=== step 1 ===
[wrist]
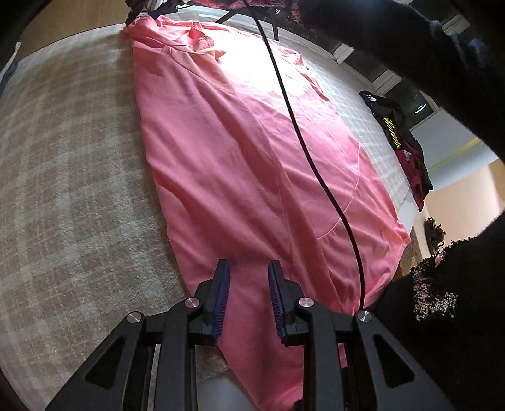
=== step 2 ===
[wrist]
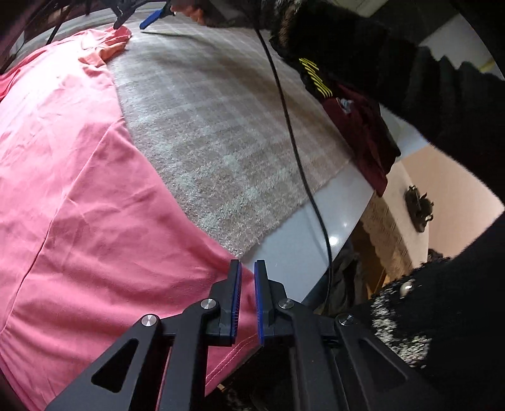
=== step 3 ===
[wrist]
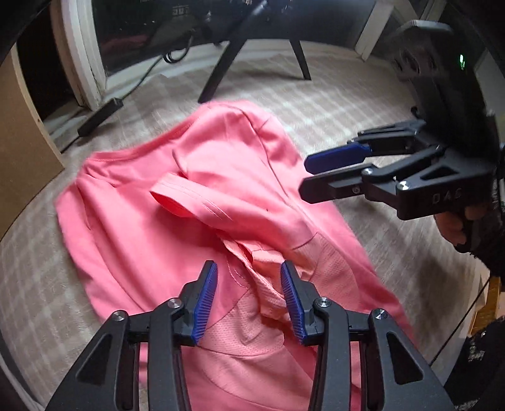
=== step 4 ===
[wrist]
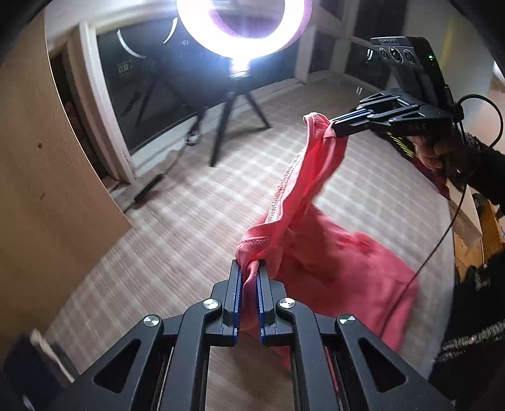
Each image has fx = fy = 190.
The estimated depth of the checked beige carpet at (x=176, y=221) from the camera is 12.0 inches.
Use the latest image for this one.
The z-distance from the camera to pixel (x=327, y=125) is 7.5 inches.
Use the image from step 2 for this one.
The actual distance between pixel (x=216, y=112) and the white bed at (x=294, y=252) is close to 6.1 inches.
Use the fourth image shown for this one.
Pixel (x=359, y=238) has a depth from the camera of 11.6 inches.
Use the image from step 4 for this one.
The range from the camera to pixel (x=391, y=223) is 14.1 inches.
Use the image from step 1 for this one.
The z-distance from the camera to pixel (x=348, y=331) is 2.4 inches.
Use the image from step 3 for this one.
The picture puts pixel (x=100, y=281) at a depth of 4.4 inches.
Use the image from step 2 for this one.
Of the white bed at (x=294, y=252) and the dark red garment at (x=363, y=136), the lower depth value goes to the white bed.
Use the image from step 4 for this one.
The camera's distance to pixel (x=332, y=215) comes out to 14.1 inches.
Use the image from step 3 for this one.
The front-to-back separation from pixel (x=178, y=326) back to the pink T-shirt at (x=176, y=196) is 2.3 inches.
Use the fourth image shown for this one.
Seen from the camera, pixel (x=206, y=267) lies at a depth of 10.4 inches.
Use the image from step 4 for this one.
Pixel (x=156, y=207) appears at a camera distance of 12.5 inches.
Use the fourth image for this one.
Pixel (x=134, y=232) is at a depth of 11.3 inches.
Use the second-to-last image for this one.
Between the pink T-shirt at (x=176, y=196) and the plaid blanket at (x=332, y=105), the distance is 10.9 inches.
